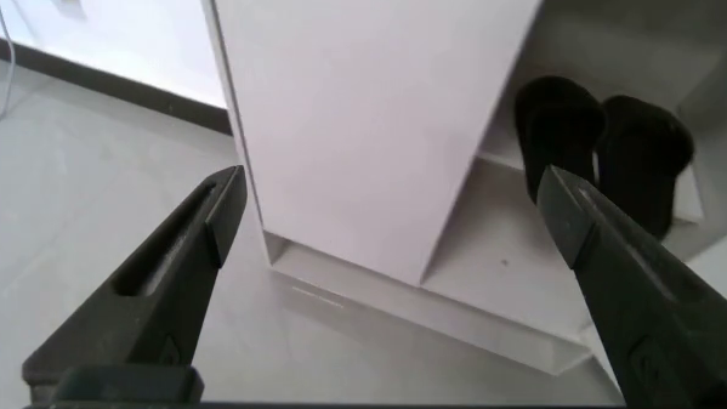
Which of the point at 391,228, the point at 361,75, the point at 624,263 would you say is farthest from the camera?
the point at 391,228

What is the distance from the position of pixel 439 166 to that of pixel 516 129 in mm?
152

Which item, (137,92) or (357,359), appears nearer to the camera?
(357,359)

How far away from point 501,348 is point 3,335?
820 mm

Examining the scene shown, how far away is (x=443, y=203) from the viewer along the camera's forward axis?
0.43m

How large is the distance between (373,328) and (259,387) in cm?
20.8

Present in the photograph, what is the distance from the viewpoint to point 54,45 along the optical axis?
91.4cm

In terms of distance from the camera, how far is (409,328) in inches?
27.68

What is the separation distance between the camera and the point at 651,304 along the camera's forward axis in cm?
7.9

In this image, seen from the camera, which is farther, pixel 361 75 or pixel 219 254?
pixel 361 75

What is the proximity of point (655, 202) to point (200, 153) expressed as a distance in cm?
83.2

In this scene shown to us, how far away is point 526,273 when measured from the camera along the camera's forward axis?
0.61m

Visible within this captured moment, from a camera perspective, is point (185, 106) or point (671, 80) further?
point (185, 106)

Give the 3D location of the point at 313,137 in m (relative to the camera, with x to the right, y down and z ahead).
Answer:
(-0.055, -0.073, 0.430)

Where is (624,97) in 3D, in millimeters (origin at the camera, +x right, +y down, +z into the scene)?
(336, -138, 501)

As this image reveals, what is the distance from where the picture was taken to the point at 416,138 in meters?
0.38

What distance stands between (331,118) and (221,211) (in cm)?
30.5

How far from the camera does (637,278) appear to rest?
84 millimetres

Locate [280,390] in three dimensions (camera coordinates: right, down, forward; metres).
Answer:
(-0.131, 0.294, 0.631)

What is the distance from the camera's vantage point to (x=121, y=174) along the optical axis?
2.763 ft

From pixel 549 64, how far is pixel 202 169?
2.296 ft

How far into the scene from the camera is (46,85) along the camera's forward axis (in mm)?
975

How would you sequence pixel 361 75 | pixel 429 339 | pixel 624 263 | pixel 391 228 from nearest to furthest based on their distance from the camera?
pixel 624 263 < pixel 361 75 < pixel 391 228 < pixel 429 339
